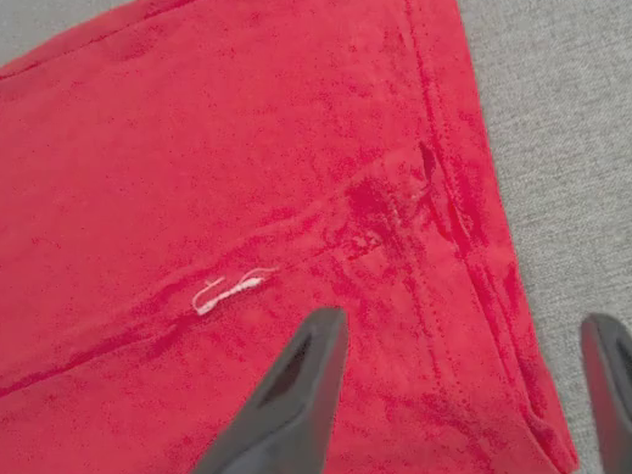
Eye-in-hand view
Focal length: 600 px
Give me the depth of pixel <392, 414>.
Depth: 16 cm.
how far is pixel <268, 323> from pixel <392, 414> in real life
My estimate is 5 cm.
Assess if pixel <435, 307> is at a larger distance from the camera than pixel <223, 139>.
no
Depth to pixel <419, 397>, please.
16 cm.
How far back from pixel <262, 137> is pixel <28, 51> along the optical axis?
by 9 cm
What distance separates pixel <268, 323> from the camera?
That's 19 cm.
